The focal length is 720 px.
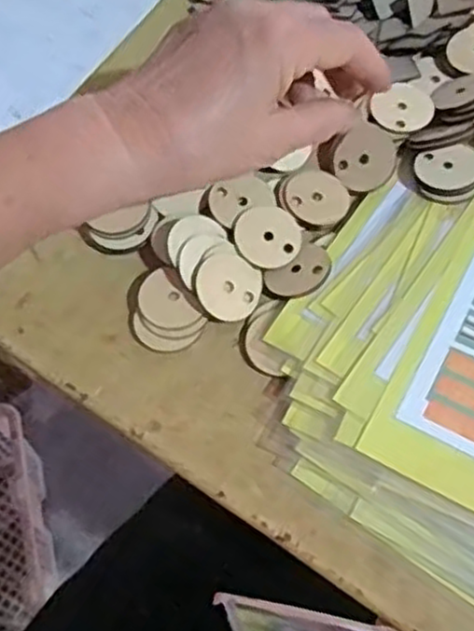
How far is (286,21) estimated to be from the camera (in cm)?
30.6

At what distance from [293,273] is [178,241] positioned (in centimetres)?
6.0

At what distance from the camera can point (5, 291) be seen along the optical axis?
1.244 feet

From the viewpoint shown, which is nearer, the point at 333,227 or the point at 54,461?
the point at 333,227

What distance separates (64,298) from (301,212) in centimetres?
13.1

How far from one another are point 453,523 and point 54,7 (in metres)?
0.39

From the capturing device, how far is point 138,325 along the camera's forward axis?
1.187 ft

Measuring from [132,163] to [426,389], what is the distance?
0.539ft

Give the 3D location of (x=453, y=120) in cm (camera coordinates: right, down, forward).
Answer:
(11.8, -10.6, 38.5)

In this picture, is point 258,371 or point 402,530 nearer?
point 402,530

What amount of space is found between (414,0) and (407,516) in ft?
1.01

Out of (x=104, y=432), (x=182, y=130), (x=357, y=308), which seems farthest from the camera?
(x=104, y=432)

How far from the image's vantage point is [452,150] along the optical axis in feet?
1.24

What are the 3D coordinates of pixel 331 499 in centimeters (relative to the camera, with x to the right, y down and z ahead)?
(4.3, 8.3, 32.5)

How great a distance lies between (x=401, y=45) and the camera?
431mm

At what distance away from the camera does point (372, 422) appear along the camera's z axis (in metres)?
0.32

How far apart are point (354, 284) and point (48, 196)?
151mm

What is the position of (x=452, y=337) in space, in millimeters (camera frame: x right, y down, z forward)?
(102, 11, 337)

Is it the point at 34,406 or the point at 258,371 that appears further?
the point at 34,406

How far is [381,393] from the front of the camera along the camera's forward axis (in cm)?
32.9

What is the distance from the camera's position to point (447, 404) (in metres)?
0.32

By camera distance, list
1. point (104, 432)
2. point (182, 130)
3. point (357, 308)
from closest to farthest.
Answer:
1. point (182, 130)
2. point (357, 308)
3. point (104, 432)

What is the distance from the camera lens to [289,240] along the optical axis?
1.222 ft
